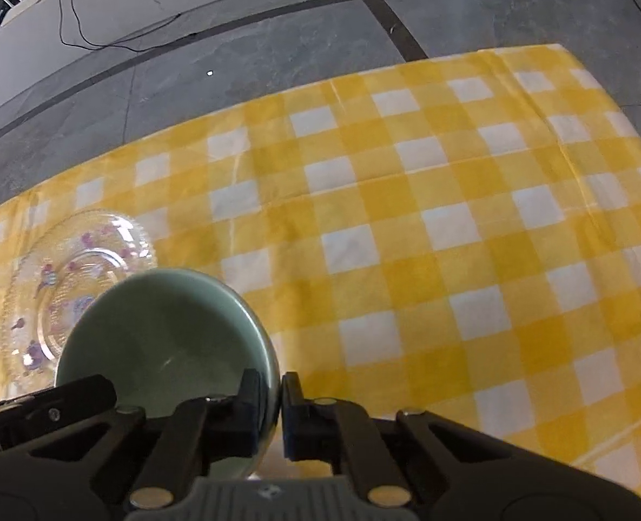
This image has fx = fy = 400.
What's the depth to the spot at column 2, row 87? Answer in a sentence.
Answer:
It's 1158 mm away.
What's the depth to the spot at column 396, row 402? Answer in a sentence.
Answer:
It's 202 mm away.
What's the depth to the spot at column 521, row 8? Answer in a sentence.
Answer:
It's 977 mm away.
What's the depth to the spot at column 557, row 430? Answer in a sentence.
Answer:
It's 181 mm away.
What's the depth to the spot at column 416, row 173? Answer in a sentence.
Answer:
It's 261 mm away.
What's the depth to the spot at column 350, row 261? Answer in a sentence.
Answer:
It's 240 mm away.
